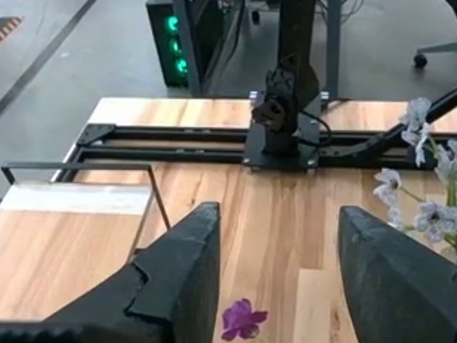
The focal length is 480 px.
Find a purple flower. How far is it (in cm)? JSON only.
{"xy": [241, 320], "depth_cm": 35.3}
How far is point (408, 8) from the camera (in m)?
2.910
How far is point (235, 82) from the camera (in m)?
2.375
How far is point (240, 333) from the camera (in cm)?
35.5
